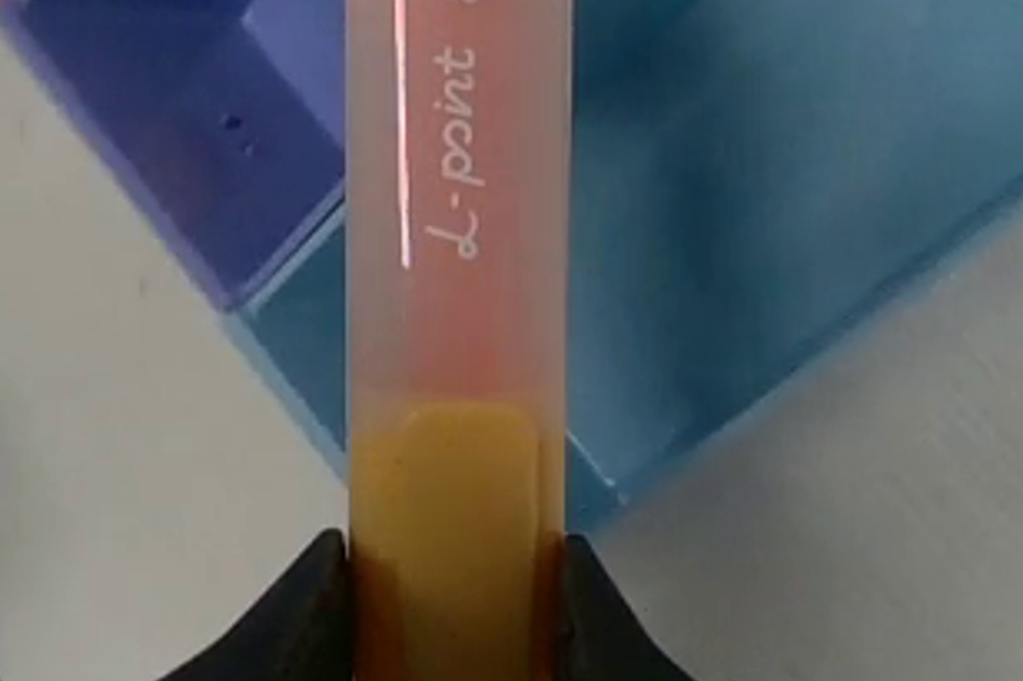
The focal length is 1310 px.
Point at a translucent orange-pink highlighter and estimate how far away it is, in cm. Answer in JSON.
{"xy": [453, 204], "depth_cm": 13.1}
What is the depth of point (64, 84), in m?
0.242
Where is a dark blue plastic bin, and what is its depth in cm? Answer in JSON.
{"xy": [200, 117], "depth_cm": 26.9}
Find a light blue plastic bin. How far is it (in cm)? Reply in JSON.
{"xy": [1011, 101], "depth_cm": 24.3}
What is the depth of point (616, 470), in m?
0.295
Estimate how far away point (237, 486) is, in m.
0.341
